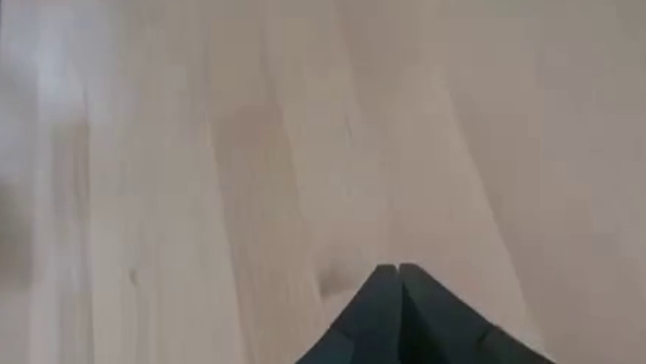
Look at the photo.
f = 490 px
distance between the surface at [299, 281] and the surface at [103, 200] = 150 mm
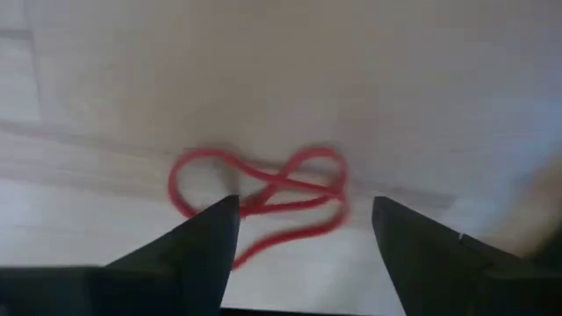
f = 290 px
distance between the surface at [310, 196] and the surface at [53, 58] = 95 mm
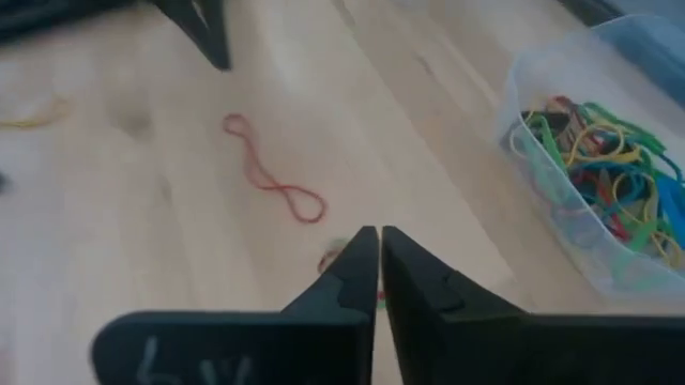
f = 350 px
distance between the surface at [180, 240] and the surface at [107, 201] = 87 mm
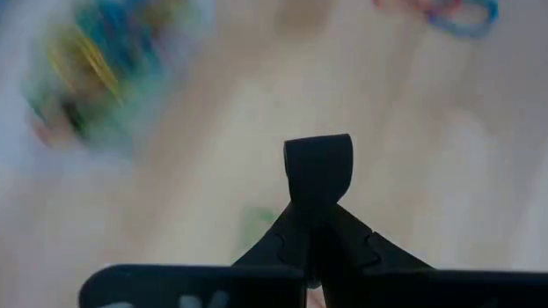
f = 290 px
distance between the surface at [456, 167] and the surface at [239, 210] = 194 mm
